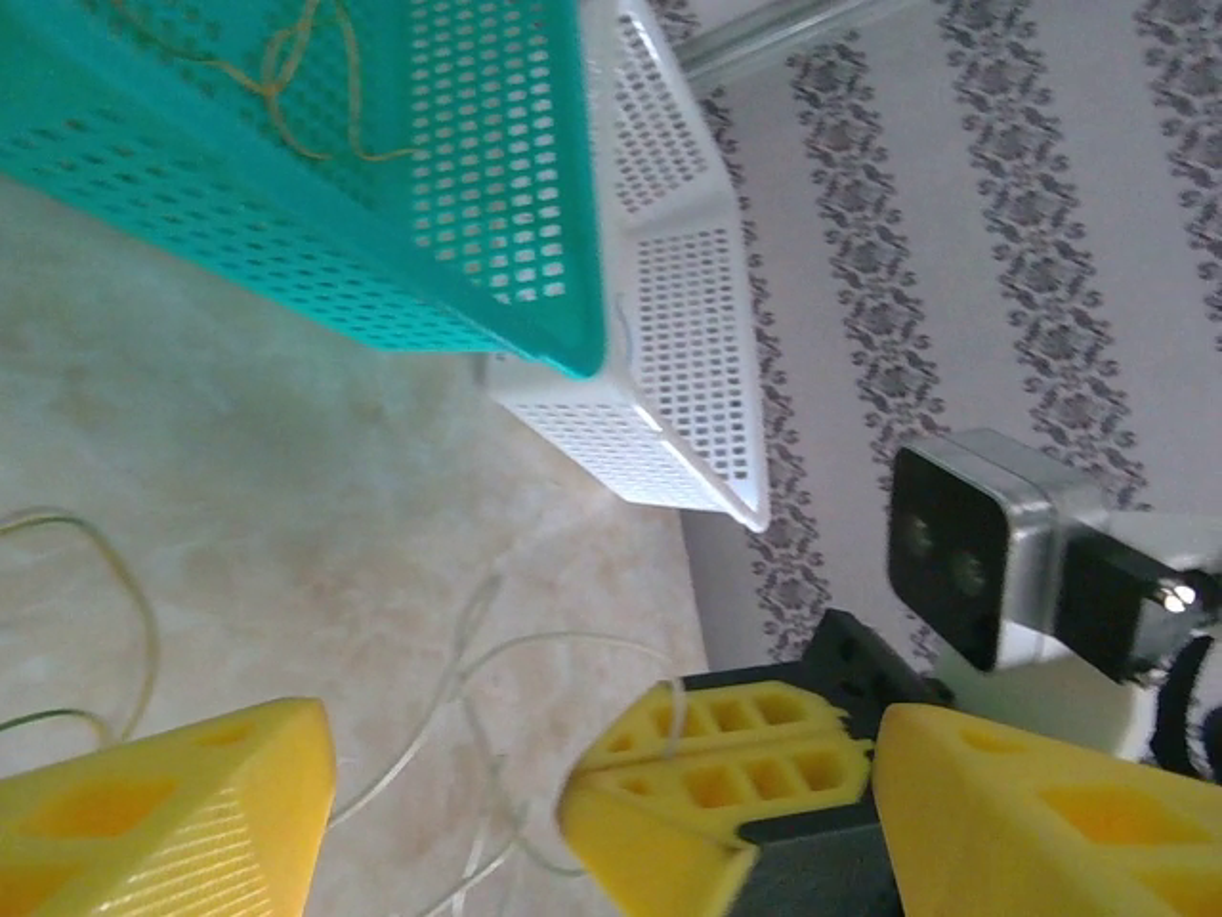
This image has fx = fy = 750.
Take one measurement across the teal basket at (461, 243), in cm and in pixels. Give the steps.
True span ≈ 22.4 cm
Edges: (41, 188), (592, 188)
Span in the image = 592 - 41 = 551 px
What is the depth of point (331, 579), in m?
0.312
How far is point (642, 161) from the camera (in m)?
0.639
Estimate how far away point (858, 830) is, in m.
0.139
